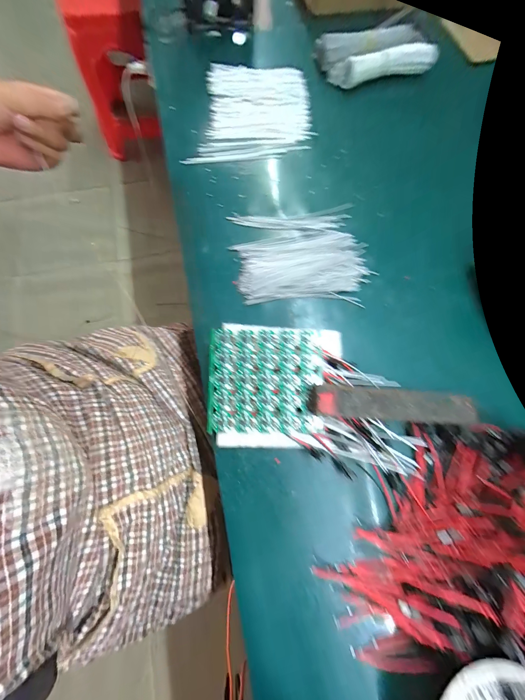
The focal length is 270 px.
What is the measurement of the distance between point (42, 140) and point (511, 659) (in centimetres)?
67.1

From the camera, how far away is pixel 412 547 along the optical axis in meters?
0.265

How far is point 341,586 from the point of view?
0.262 metres

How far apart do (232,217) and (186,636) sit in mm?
1319

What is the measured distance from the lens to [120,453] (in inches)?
11.14

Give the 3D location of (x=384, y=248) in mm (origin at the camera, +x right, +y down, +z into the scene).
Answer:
(168, -140, 368)

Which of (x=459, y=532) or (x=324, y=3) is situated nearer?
(x=459, y=532)

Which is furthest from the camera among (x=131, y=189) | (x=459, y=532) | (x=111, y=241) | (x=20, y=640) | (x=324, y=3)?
(x=111, y=241)

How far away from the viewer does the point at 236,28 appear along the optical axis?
0.447 metres

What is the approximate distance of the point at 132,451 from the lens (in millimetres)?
286

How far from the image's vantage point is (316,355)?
29.0 cm

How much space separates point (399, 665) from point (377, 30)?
0.809m

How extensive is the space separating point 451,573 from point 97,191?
159.6cm

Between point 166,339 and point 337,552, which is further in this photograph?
point 166,339

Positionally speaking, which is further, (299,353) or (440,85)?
(440,85)

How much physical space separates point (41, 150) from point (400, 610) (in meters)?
0.609

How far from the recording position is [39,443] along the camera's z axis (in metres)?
0.192

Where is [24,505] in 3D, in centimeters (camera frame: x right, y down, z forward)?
(-15.2, 10.0, 17.1)

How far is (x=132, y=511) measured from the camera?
0.912ft

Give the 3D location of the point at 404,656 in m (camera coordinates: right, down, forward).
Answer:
(0.131, 0.284, 0.248)

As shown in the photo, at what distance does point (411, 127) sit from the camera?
47.8cm

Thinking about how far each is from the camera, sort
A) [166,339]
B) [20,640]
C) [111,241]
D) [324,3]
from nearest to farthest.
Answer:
[20,640] → [166,339] → [324,3] → [111,241]

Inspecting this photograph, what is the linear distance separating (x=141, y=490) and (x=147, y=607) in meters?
0.156
